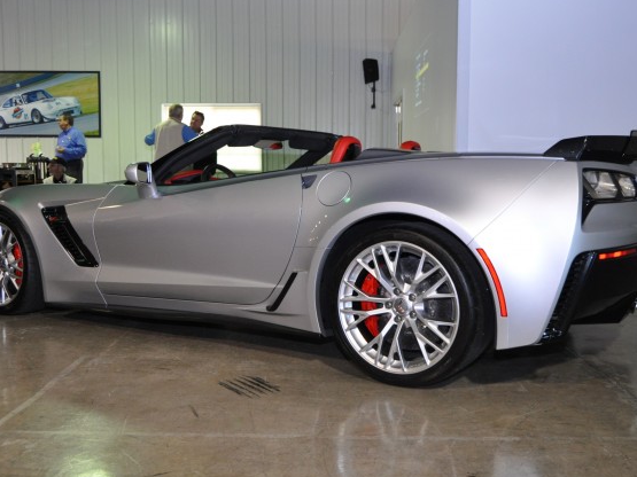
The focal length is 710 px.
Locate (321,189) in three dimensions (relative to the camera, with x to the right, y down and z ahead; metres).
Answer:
(0.01, -0.19, 2.79)

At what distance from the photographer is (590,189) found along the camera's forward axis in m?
2.44

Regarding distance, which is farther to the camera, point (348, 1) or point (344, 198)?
point (348, 1)

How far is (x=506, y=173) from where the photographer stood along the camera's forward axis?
8.05ft

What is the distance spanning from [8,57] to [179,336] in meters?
11.1

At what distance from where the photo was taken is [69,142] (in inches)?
380

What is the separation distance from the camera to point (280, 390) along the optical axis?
2.61 metres

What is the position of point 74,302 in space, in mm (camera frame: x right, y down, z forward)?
(-1232, 321, 3577)

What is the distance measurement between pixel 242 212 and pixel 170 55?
10356 millimetres

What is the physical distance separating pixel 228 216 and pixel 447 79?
3.76m

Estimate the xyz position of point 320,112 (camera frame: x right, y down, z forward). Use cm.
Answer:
(4, -223, 1262)

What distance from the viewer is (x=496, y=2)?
568 cm

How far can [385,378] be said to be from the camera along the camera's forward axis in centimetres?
264

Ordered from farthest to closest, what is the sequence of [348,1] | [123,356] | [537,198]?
1. [348,1]
2. [123,356]
3. [537,198]

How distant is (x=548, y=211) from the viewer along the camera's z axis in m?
2.38

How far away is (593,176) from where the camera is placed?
2468 millimetres

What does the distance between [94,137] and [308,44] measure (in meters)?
4.16

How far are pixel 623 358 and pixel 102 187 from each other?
8.54 ft

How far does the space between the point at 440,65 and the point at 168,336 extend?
13.9ft

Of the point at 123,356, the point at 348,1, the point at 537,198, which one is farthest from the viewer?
the point at 348,1

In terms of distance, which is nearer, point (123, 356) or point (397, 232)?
point (397, 232)

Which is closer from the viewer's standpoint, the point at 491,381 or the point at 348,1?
the point at 491,381

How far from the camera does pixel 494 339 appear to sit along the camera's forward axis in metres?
2.48
